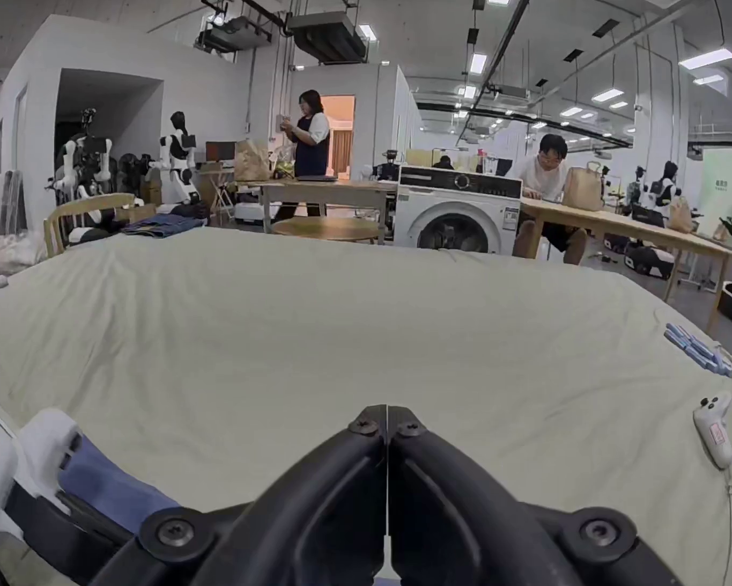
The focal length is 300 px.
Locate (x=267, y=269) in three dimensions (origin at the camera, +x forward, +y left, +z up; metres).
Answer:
(0.729, 0.243, 0.057)

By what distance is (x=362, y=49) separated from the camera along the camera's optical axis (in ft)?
15.864

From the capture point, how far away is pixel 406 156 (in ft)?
22.452

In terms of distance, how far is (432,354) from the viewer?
42.6 centimetres

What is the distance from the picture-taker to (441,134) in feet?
23.052

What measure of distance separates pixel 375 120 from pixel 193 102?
11.737 feet

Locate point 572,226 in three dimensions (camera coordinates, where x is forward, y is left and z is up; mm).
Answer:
(1850, -1502, 469)

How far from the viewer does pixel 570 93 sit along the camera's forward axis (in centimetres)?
564.4

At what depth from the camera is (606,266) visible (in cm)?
315.8

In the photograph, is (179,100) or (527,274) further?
(179,100)

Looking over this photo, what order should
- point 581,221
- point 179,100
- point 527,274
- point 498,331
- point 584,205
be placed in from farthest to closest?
point 179,100 > point 584,205 > point 581,221 > point 527,274 > point 498,331

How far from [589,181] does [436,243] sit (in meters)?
1.007

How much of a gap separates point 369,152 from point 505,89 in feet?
14.083

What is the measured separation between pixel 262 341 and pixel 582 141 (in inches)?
345.13

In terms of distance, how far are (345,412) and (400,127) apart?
7.078 metres

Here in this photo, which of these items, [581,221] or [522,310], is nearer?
[522,310]

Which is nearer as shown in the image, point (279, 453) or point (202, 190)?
point (279, 453)

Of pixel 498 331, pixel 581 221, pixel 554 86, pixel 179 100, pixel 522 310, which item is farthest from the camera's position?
pixel 554 86

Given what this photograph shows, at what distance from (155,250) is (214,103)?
5520 millimetres

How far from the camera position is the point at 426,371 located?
0.389 metres

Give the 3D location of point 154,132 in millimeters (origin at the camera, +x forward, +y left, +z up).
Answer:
(3715, 3470, 2490)

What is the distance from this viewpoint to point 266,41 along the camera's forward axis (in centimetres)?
441.5

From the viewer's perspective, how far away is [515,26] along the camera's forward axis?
129.92 inches
